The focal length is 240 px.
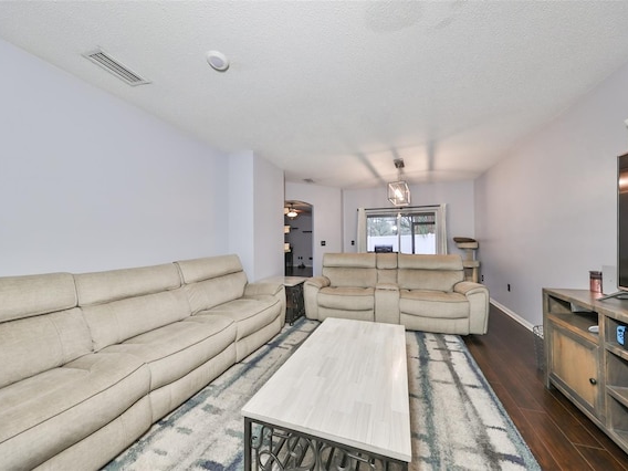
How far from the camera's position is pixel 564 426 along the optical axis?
1.44m

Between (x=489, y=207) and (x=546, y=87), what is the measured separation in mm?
2939

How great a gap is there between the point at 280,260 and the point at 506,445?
3.62 metres

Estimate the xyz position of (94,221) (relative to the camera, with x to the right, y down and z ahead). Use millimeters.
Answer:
(-1866, -118, 2132)

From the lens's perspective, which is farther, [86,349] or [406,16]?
[86,349]

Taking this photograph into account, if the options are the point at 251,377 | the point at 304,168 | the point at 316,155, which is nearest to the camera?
the point at 251,377

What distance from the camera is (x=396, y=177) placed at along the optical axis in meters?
5.02

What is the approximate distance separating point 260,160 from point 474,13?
120 inches

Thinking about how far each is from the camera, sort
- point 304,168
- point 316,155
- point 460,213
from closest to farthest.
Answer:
1. point 316,155
2. point 304,168
3. point 460,213

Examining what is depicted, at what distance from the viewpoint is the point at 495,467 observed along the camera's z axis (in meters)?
1.20

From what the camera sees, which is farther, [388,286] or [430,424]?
[388,286]

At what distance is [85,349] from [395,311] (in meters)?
2.90

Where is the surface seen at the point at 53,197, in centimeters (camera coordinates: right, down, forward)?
(-195, -29, 189)

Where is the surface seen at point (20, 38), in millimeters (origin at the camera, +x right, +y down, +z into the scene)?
(-1880, -1268, 1621)

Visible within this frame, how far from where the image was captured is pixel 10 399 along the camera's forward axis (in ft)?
3.71

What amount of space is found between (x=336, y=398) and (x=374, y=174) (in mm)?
4263

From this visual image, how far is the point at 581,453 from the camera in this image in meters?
1.25

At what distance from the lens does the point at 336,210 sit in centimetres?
619

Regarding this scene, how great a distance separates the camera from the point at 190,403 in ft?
5.74

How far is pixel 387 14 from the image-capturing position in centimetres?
134

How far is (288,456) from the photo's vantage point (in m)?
1.19

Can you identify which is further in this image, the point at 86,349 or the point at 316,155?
the point at 316,155

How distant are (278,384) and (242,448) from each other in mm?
444
